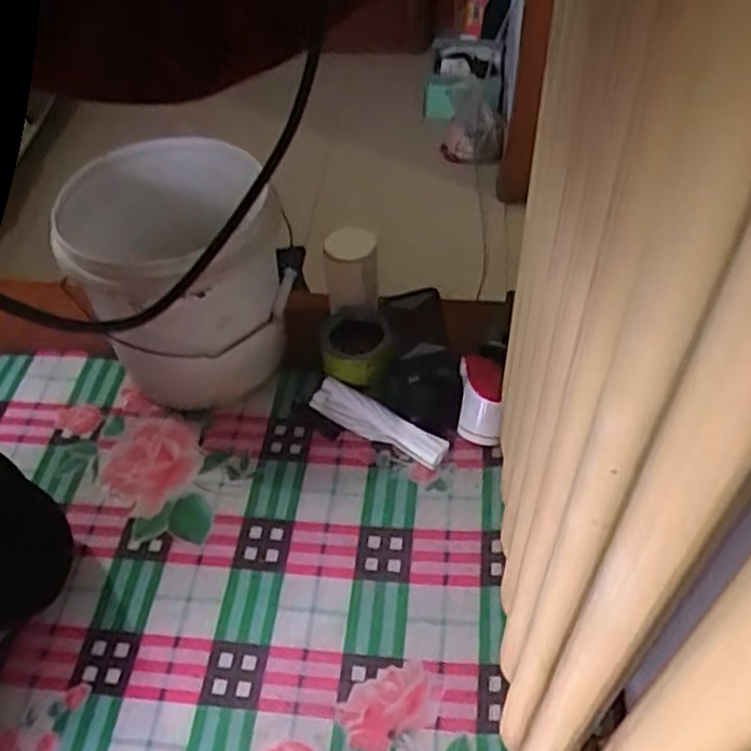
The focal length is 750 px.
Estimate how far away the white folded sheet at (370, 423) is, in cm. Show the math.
Edge pixels: (316, 391), (442, 459)
Real size ≈ 18.2 cm
Size in the image = √((442 - 316)² + (459 - 391)²) = 143 px
Distance from the camera = focal length · real size / size in the image = 750 · 18.2 / 143 = 95.5 cm
